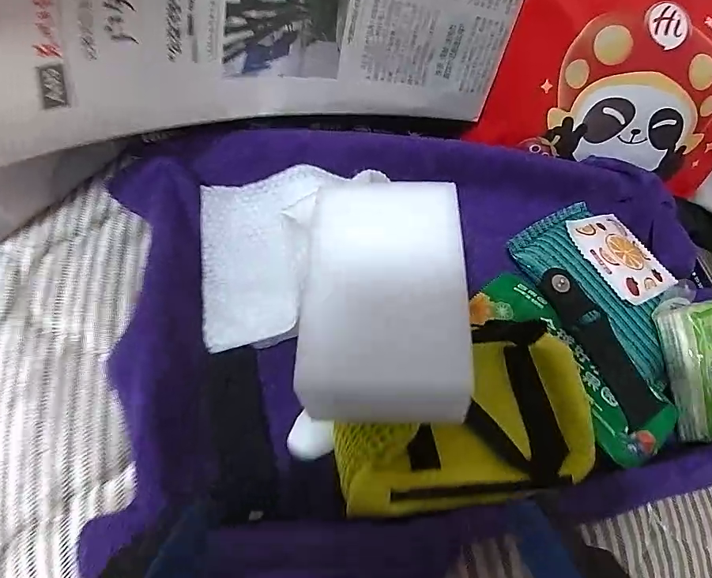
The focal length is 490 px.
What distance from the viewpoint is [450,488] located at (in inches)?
6.00

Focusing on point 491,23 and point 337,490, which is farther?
point 491,23

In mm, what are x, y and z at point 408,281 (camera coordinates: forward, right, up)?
(148, 16, 2)

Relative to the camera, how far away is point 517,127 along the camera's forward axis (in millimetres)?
290

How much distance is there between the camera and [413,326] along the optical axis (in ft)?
0.456

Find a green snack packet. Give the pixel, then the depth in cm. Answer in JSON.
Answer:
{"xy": [608, 407], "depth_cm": 20.6}

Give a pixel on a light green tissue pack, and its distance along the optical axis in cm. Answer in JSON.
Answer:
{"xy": [696, 367], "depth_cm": 20.5}

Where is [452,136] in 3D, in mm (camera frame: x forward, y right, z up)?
(296, 60, 99)

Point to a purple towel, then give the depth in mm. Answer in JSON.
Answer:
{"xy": [291, 557], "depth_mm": 126}

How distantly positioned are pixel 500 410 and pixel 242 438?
9.7cm

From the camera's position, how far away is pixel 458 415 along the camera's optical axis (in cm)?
13.8

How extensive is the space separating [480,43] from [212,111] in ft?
0.486

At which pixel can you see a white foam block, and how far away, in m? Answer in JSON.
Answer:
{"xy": [384, 305], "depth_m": 0.143}

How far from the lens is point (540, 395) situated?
18.0 cm

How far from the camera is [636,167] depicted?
0.998 feet

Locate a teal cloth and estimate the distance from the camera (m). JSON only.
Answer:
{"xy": [631, 332], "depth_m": 0.232}

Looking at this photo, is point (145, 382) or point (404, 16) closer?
point (145, 382)

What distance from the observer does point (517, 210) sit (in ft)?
0.957

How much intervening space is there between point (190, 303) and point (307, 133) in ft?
0.382

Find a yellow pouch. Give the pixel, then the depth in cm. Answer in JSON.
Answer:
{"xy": [450, 446], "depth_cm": 16.4}

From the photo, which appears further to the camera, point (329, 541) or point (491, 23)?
point (491, 23)

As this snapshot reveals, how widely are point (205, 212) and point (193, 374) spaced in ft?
0.283

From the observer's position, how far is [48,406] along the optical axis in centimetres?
17.5
